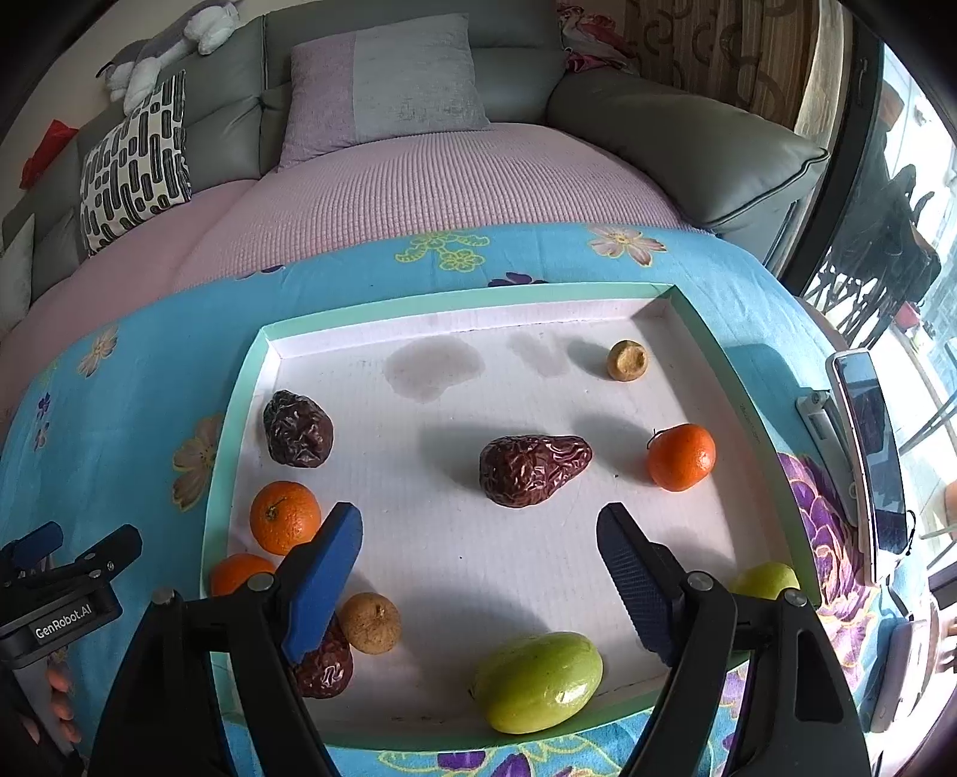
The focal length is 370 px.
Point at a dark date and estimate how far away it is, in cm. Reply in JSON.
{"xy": [520, 470], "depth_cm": 15.1}
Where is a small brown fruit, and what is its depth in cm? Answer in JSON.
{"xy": [370, 618], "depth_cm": 12.4}
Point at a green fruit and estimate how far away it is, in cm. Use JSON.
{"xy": [530, 686], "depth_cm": 9.9}
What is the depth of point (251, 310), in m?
0.269
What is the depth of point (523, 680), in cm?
10.1
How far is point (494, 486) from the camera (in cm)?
15.6
